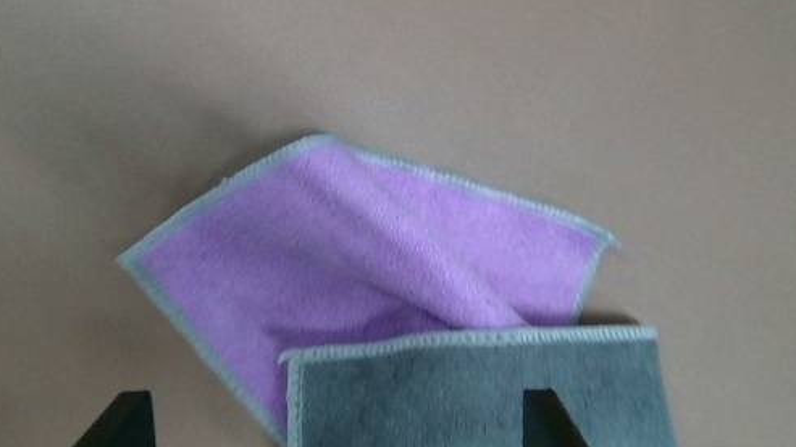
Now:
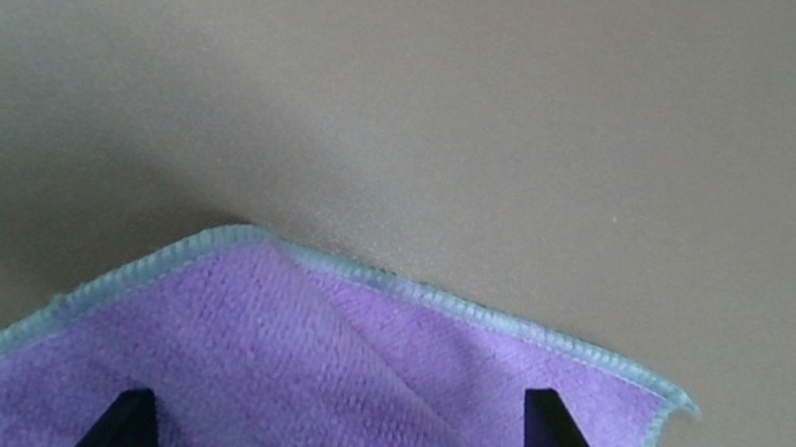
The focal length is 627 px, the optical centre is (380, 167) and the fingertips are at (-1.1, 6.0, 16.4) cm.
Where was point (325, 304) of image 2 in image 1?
[375, 180]
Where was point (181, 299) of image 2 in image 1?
[293, 176]
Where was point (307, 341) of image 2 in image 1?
[364, 196]
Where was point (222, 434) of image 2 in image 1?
[319, 254]
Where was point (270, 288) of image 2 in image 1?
[341, 168]
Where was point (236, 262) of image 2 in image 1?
[322, 155]
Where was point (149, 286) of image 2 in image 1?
[275, 170]
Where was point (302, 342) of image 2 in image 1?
[362, 196]
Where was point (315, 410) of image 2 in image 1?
[370, 233]
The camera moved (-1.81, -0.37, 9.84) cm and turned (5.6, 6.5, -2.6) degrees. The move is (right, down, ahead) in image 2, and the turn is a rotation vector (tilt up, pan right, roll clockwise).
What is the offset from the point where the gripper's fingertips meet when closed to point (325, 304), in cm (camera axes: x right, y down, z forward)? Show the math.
Match in image 1: (375, 180)
Lens distortion: small
With the camera's turn undone = (375, 180) rotated by (-5.6, -6.5, 2.6) degrees = (301, 240)
Parallax in y = 240 - 304 = -64 px
Pixels from centre = 240 - 167 = 73 px
Depth = (focal length × move down - pixels from centre × move ahead) / parallax = (627 × (-0.37) - 73 × 9.84) / (-64) = (-231.99 - 718.32) / (-64) = -950.31 / (-64) = 14.8 cm
Right of the camera = (x - centre x) × depth / focal length = (325 - 380) × 14.8 / 627 = -1.3 cm
Down from the camera = (y - centre y) × depth / focal length = (304 - 167) × 14.8 / 627 = 3.2 cm
Offset = (right, down, depth) - fingertips = (-1.3, 3.2, 14.8) - (-1.1, 6.0, 16.4) = (-0.2, -2.8, -1.6) cm
Between the fingers? no
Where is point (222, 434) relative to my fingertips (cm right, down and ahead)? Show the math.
Match in image 1: (319, 254)
Lens distortion: small
With the camera's turn undone = (319, 254) rotated by (-5.6, -6.5, 2.6) degrees = (239, 315)
Parallax in y = 315 - 434 = -119 px
Pixels from centre = 315 - 167 = 148 px
Depth = (focal length × move down - pixels from centre × move ahead) / parallax = (627 × (-0.37) - 148 × 9.84) / (-119) = (-231.99 - 1456.32) / (-119) = -1688.31 / (-119) = 14.2 cm
Right of the camera = (x - centre x) × depth / focal length = (222 - 380) × 14.2 / 627 = -3.6 cm
Down from the camera = (y - centre y) × depth / focal length = (434 - 167) × 14.2 / 627 = 6.0 cm
Offset = (right, down, depth) - fingertips = (-3.6, 6.0, 14.2) - (-1.1, 6.0, 16.4) = (-2.5, 0.0, -2.2) cm
Between the fingers? maybe
